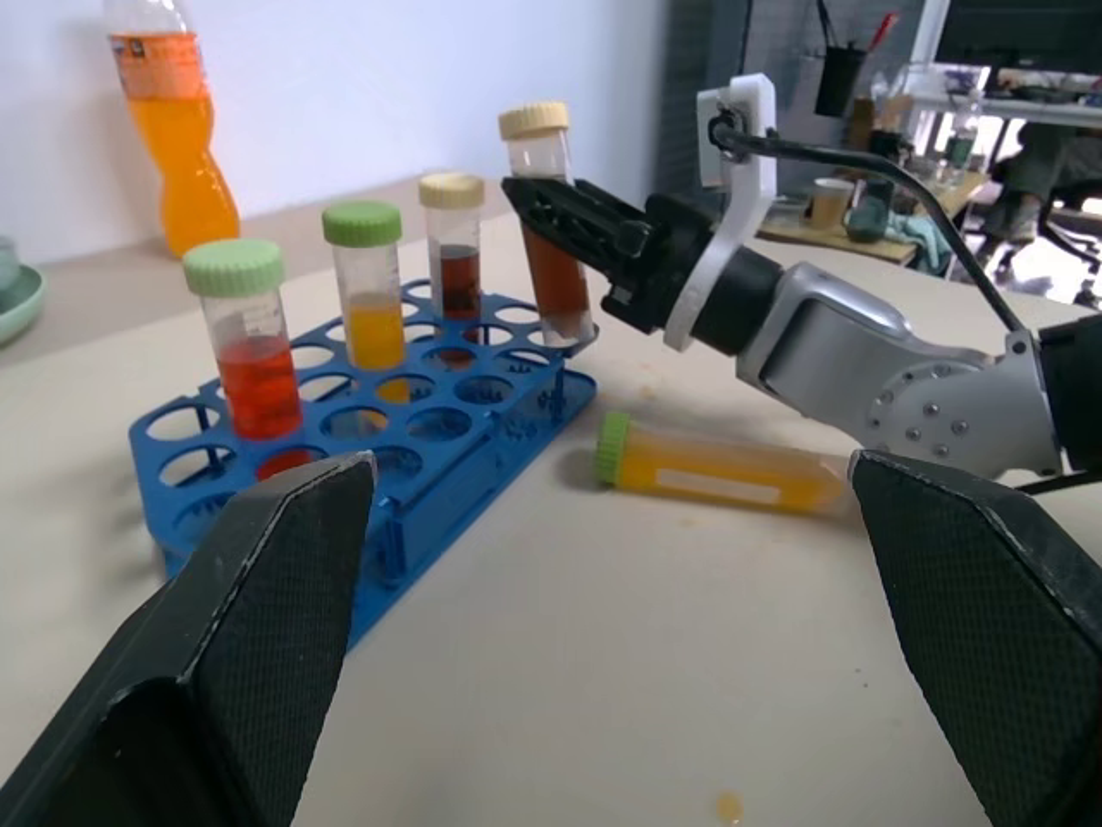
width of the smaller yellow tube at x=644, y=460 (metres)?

0.029 m

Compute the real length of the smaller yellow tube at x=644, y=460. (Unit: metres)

0.115 m

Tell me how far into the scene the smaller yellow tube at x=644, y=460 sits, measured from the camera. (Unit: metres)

0.318 m

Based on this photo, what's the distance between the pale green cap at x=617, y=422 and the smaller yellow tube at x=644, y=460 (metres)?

0.022 m

